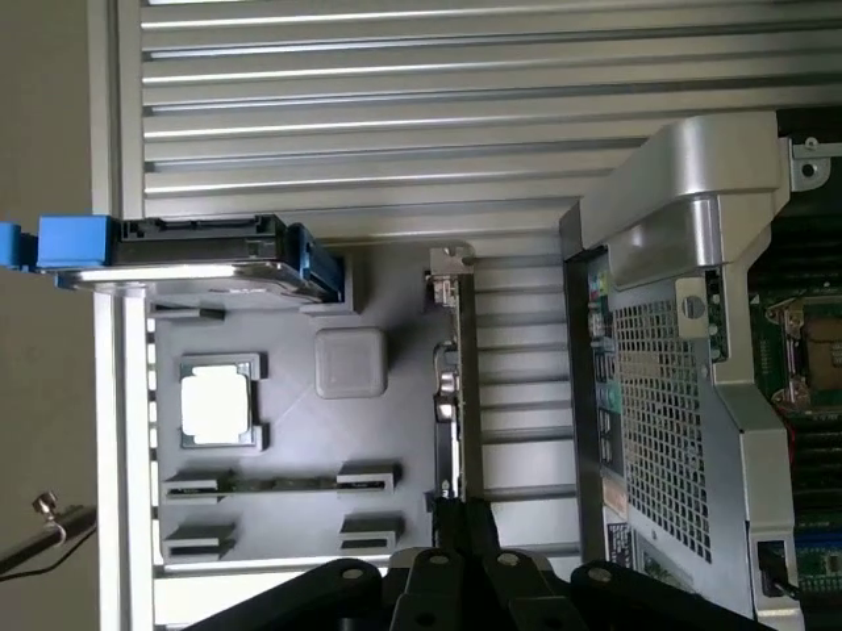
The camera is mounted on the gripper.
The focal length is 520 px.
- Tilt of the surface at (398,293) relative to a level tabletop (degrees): 1
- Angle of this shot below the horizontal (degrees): 86
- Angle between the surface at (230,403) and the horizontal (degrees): 0
